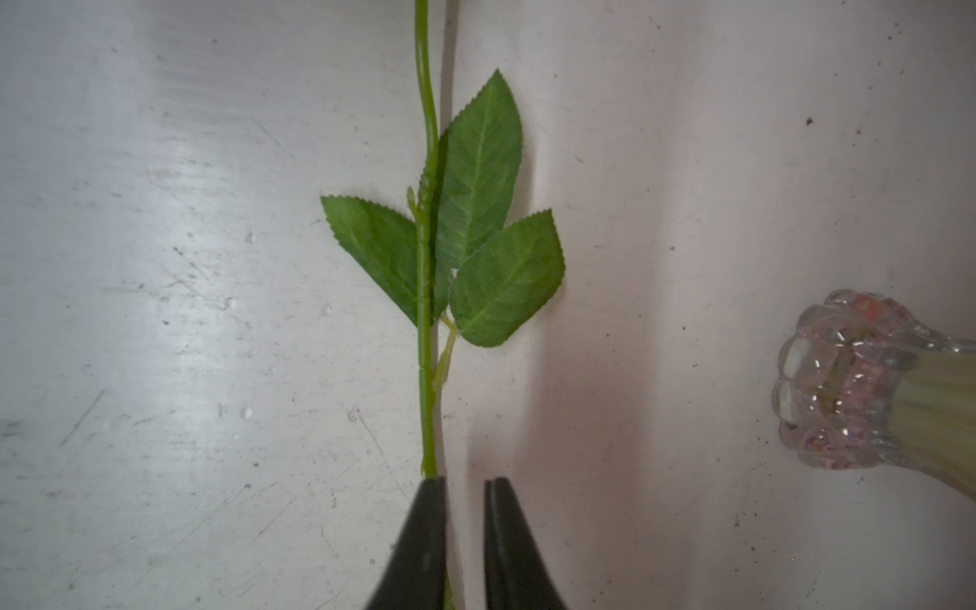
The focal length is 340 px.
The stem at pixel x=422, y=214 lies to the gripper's left.
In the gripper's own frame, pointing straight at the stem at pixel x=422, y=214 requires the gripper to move up.
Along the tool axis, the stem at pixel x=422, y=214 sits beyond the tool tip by 0.059 m.
